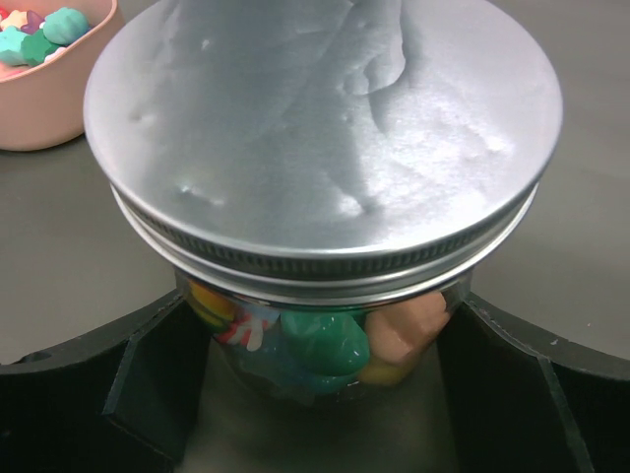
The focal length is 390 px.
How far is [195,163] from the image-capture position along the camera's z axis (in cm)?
6.4

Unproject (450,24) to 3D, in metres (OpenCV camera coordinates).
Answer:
(0.028, -0.046, 0.082)

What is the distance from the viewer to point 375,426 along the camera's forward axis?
120 millimetres

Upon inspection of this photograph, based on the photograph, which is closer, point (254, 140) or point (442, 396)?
point (254, 140)

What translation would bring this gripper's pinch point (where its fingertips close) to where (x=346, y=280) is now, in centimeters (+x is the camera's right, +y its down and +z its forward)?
(0.3, -1.2, -8.7)

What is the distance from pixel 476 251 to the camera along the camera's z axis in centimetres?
6.8

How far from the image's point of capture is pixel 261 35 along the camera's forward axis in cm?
8.1

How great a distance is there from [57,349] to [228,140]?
0.058m

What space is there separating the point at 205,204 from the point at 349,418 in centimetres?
9.1

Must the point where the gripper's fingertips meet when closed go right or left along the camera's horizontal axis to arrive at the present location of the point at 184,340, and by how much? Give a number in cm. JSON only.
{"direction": "left", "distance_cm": 4.1}

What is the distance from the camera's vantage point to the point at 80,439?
68 mm

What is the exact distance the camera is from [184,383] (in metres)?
0.114

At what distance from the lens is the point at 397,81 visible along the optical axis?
0.241 feet

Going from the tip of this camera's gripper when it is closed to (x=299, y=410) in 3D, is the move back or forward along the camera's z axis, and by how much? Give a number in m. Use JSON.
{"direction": "back", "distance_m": 0.027}

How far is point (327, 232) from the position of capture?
0.191 ft

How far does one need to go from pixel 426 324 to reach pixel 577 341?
0.240ft

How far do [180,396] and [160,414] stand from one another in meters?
0.013

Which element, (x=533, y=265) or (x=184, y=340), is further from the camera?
(x=533, y=265)

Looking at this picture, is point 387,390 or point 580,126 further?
point 580,126

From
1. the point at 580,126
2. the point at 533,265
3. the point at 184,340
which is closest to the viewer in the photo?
the point at 184,340

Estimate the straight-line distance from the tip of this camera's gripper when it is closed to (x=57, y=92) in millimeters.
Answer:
159

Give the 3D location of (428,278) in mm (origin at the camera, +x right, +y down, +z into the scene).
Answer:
(19, 7, 68)

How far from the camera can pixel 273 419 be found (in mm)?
122

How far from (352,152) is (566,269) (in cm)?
11.7

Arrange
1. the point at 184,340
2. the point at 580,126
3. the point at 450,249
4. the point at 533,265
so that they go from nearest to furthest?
the point at 450,249
the point at 184,340
the point at 533,265
the point at 580,126

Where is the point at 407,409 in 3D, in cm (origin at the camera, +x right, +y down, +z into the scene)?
(2.8, 5.5, 12.3)
